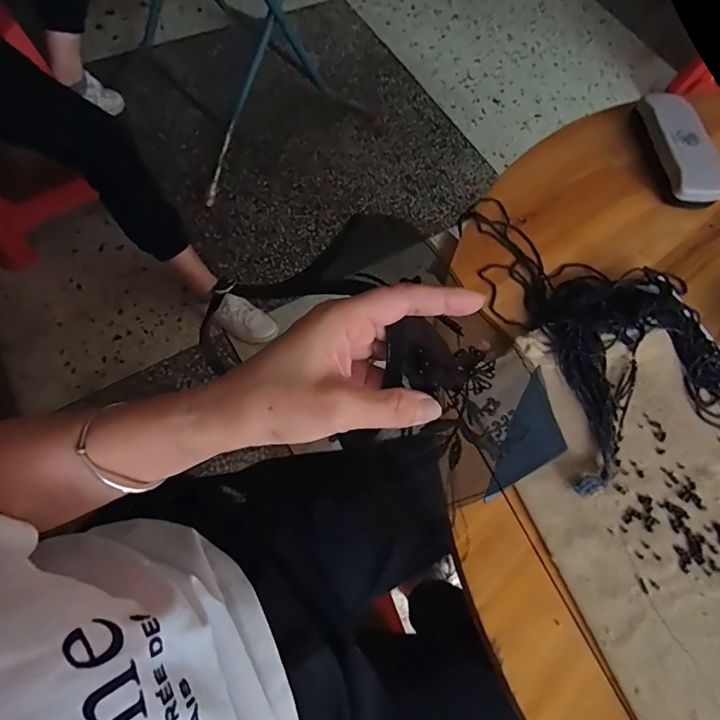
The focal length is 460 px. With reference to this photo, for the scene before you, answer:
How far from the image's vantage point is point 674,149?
0.522 meters

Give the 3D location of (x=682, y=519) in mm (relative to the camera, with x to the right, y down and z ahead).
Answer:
(272, 136, 383)

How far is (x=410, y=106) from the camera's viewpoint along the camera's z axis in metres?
1.608

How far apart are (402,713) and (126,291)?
1.173m

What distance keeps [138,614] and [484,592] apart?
0.245m

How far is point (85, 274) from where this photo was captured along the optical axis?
1.229 meters

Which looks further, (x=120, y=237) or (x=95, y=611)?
(x=120, y=237)

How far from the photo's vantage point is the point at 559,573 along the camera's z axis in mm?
355

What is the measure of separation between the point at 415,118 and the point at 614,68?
88.6cm

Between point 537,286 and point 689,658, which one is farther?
point 537,286

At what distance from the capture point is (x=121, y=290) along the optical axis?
4.051ft

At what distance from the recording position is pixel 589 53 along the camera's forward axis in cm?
181.0

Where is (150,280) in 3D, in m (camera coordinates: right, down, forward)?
(-0.571, -0.217, 1.246)

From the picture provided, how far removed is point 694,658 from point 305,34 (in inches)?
78.81

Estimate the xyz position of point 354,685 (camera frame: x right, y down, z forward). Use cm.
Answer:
(-0.5, 28.8, 40.0)

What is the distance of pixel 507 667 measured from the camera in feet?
1.092

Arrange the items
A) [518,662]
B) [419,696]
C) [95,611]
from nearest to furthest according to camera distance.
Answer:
[95,611] → [518,662] → [419,696]

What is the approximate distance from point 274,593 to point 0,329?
3.686ft

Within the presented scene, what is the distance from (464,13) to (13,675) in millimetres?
2297

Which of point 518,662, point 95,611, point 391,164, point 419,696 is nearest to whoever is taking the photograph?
point 95,611

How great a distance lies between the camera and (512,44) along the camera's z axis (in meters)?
1.773

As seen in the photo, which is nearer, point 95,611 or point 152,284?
point 95,611

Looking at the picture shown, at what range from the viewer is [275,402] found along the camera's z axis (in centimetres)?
21.5
